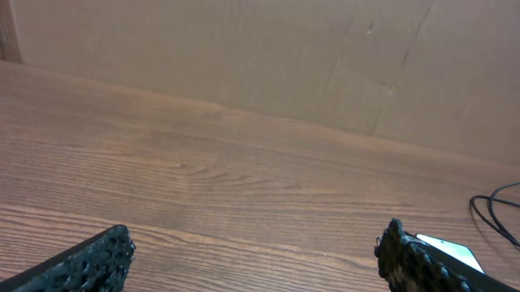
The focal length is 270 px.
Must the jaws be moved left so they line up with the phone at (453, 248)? No.
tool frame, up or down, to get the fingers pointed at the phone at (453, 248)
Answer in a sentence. For pointing at the phone at (453, 248), the required vertical shift in gripper coordinates is down.
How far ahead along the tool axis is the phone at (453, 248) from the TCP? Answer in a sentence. Counting only the direction the gripper points, the phone at (453, 248) is ahead of the jaw tips by 0.18 meters.
